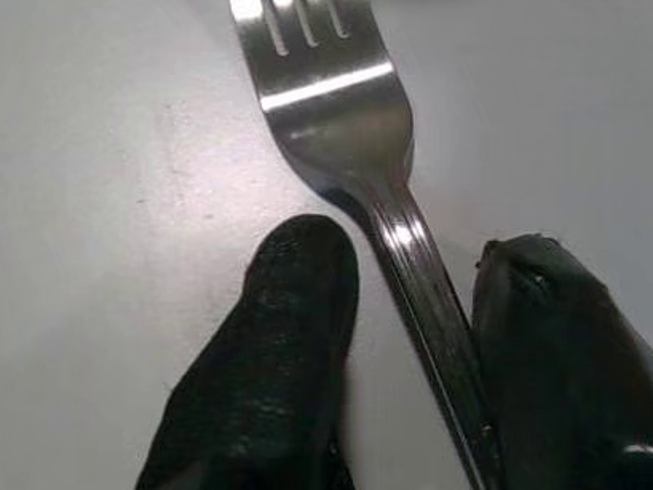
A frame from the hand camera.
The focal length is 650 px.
- Give the depth of the silver fork at (323, 58) relative to the camera.
- 4.5 inches
- camera to the spot at pixel (286, 398) distance pls
- 2.5 inches
- What's the depth of the spot at pixel (315, 217) in this frame?
- 3.7 inches
- Which is at less depth: the spot at pixel (348, 422) or the spot at pixel (451, 66)?
- the spot at pixel (348, 422)
- The silver fork at (323, 58) to the spot at pixel (315, 217), how far?
- 1.4 inches
